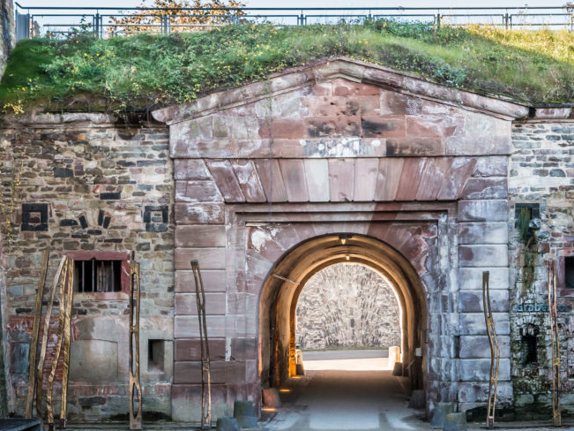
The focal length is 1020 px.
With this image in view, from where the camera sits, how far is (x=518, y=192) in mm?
15719

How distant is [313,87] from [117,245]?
3.90 meters

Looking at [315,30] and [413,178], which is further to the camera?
[315,30]

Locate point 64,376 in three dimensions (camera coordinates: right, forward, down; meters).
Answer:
(-3.23, 15.07, 2.35)

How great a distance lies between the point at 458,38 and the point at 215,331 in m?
7.17

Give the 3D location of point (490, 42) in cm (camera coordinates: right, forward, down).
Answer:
(370, 1836, -313)

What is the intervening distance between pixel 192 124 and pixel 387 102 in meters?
3.04

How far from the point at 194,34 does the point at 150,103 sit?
125 inches

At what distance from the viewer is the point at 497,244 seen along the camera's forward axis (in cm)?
1562

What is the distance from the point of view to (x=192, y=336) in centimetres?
1583

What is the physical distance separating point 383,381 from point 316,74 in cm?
1014

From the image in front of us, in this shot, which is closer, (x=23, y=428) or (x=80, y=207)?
(x=23, y=428)

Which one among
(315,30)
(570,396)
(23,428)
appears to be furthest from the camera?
(315,30)

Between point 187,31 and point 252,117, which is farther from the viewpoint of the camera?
point 187,31

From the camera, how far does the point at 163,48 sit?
18276 mm

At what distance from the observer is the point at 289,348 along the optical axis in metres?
25.8

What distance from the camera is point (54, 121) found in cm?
1620

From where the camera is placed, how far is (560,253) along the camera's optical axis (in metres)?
15.6

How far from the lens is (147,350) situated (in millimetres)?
15975

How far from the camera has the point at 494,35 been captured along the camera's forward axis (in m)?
18.7

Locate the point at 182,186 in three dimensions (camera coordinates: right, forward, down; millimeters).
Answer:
(-1610, 15959, -444)

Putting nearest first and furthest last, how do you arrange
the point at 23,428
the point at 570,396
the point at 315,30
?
the point at 23,428, the point at 570,396, the point at 315,30

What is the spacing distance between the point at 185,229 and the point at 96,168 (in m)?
1.70
